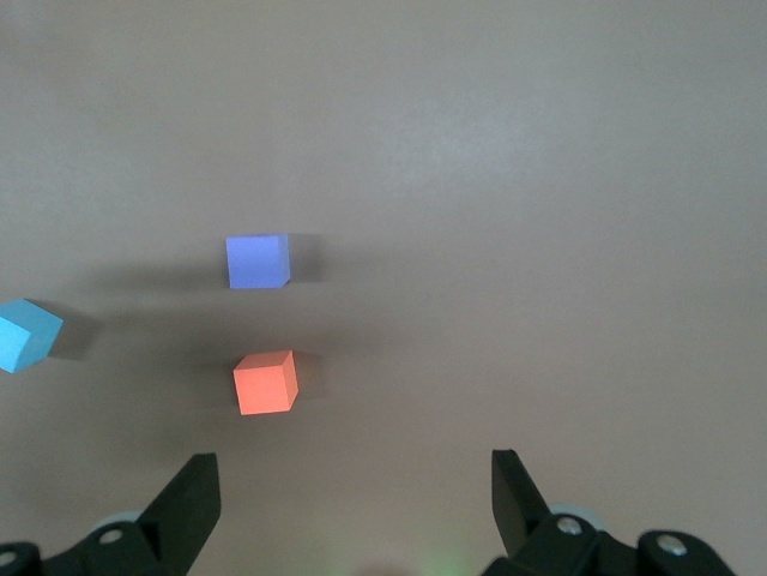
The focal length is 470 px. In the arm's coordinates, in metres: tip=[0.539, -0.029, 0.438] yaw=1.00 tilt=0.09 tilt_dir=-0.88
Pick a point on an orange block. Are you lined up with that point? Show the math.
Orange block: pixel (265, 382)
Spot straight below the gripper: (383, 268)
Offset right in the picture ≈ -0.146 m
Offset up in the picture ≈ -0.131 m
Picture right, in the arm's axes = (cos(yaw), sin(yaw)) = (cos(1.00), sin(1.00)) = (0.540, 0.841)
Picture up, in the arm's axes = (-sin(yaw), cos(yaw)) = (-0.841, 0.540)
Move = offset right × picture right + offset up × picture up = -0.146 × (0.540, 0.841) + (-0.131) × (-0.841, 0.540) = (0.031, -0.194) m
Goal = tip + move = (0.539, -0.029) + (0.031, -0.194) = (0.570, -0.223) m
Distance to move = √(0.031² + (-0.194)²) = 0.196 m
Lined up (within 0.02 m)? 0.196 ≥ 0.02, so no
